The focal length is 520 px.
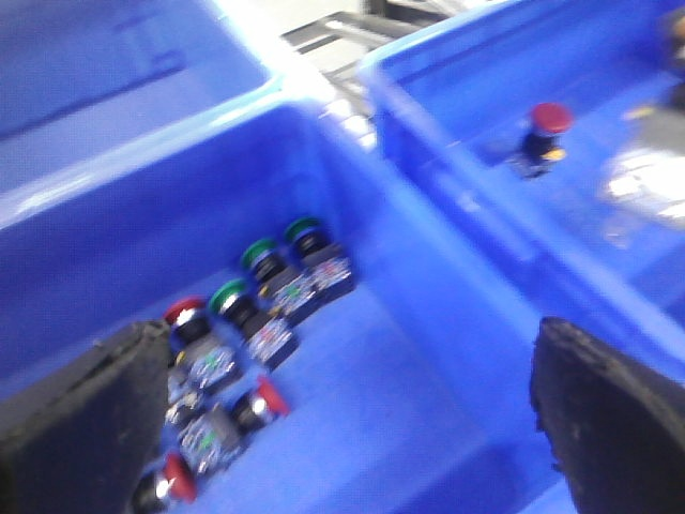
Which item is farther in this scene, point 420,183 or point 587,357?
point 420,183

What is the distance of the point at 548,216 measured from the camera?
1.715ft

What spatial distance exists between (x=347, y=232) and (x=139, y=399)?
14.41 inches

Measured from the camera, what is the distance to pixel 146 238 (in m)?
0.411

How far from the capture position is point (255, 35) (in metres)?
0.453

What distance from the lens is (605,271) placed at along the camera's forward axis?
295 mm

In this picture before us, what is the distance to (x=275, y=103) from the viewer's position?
397 millimetres

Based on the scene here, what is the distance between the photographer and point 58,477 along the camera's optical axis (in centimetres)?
7.0

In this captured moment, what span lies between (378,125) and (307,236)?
0.119 meters

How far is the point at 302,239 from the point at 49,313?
8.24 inches

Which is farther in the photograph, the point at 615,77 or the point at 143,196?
the point at 615,77

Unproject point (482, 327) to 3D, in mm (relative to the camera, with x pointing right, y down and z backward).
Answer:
(84, 57, -318)

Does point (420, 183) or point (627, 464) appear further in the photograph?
point (420, 183)

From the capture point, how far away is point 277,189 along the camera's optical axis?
18.05 inches

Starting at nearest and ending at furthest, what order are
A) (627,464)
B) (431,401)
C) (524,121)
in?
(627,464) < (431,401) < (524,121)

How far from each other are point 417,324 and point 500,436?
9.8 centimetres

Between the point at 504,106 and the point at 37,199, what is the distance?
45.4 cm

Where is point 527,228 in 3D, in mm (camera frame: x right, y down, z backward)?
(110, -3, -317)

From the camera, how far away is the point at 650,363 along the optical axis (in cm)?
28.2

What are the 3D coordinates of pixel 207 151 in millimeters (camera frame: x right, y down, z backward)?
(-100, -60, -387)

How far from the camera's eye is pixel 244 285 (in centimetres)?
45.9

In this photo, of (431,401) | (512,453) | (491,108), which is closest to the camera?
(512,453)

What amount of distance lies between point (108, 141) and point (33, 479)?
23.96 inches
